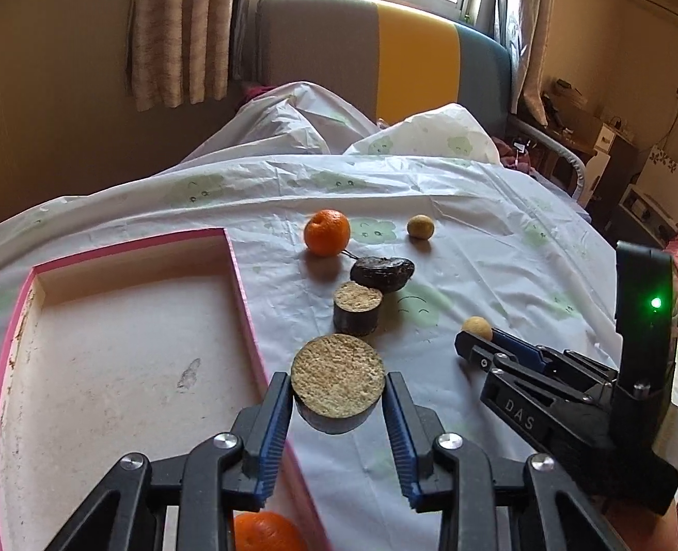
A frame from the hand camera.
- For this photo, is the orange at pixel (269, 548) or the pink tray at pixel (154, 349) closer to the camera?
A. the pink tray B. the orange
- B. the orange
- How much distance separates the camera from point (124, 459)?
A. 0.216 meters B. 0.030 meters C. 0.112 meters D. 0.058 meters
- D. 0.058 meters
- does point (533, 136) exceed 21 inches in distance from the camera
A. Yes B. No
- A. Yes
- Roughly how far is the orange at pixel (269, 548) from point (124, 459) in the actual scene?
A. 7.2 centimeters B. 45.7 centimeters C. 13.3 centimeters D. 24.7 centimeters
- A. 7.2 centimeters
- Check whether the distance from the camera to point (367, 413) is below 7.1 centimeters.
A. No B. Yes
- A. No
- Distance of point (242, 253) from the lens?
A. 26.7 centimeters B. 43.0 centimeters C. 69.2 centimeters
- A. 26.7 centimeters
